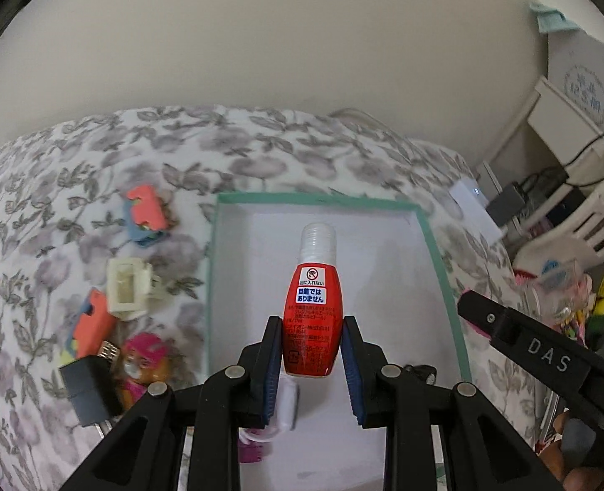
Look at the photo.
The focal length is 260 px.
Which sits further from the lens, the green-rimmed box seen at (443, 279) or the spot at (288, 432)?
(a) the green-rimmed box seen at (443, 279)
(b) the spot at (288, 432)
Answer: a
I need to know: is the red bottle seen at (310, 327) over 0.063 m from the camera?
(a) No
(b) Yes
Answer: b
Distance of the spot at (356, 113) from the lens?
(a) 0.201 m
(b) 0.866 m
(c) 0.417 m
Answer: c
Straight-line distance, the green-rimmed box seen at (443, 279) to the red bottle seen at (310, 327)?
(a) 0.339 m
(b) 0.999 m
(c) 0.582 m
(d) 0.197 m
Answer: d
What's the camera-distance offset of the spot at (366, 113) beyond the spot at (326, 470)?
(a) 1.288 m
(b) 0.586 m
(c) 0.266 m
(d) 2.831 m
Answer: c
